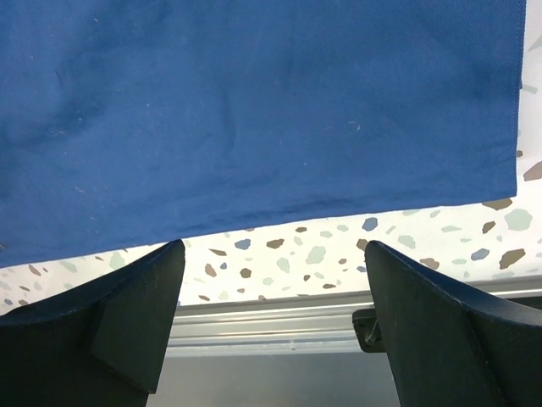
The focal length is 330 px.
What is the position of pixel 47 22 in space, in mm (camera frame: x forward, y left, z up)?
(202, 141, 114)

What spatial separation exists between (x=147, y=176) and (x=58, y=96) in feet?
0.272

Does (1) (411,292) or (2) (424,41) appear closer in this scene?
(1) (411,292)

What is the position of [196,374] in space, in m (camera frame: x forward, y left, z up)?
(0.519, 0.128, -0.260)

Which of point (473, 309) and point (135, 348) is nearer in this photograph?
point (473, 309)

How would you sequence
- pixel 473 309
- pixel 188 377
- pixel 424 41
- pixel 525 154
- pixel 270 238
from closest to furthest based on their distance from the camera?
1. pixel 473 309
2. pixel 424 41
3. pixel 525 154
4. pixel 270 238
5. pixel 188 377

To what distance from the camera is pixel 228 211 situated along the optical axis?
11.08 inches

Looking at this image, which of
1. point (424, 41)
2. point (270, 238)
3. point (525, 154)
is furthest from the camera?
point (270, 238)

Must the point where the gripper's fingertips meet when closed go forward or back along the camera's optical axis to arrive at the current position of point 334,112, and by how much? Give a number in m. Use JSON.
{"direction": "forward", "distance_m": 0.065}

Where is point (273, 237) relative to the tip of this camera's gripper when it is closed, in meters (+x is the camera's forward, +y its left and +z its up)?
(0.164, 0.002, -0.009)

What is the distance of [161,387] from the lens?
565 millimetres

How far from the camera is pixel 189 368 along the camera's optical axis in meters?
0.509

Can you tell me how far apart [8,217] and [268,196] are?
27.1cm

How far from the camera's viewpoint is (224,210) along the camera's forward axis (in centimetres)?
28.2

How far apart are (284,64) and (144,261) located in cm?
14.9

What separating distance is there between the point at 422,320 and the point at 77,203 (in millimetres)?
310

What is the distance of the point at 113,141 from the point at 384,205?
8.44 inches

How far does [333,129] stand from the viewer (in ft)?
0.727

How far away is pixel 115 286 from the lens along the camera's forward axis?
0.092 m

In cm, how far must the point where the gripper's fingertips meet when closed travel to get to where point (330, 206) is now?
11.7

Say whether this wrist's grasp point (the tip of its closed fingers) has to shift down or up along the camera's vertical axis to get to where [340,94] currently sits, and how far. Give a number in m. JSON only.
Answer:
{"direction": "up", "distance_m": 0.089}

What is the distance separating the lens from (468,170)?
213 millimetres

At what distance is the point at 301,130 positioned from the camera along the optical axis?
0.746 ft

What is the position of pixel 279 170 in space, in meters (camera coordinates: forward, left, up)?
(0.250, -0.002, 0.029)

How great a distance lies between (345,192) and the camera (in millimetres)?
247

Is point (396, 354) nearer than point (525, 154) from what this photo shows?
Yes
